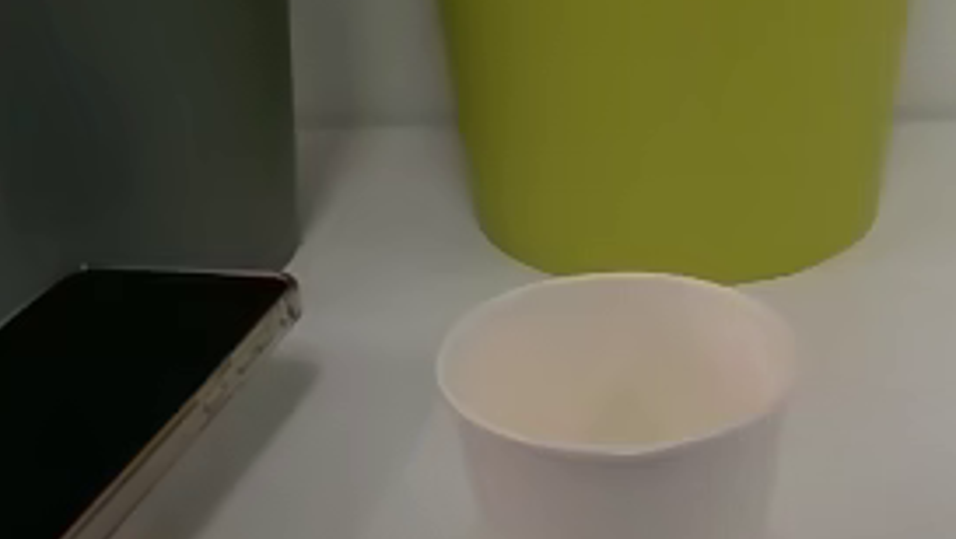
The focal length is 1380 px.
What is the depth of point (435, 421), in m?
0.406
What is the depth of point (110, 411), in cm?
33.7
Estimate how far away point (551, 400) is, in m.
0.303
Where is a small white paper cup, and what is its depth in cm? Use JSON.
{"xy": [618, 470], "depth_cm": 24.1}
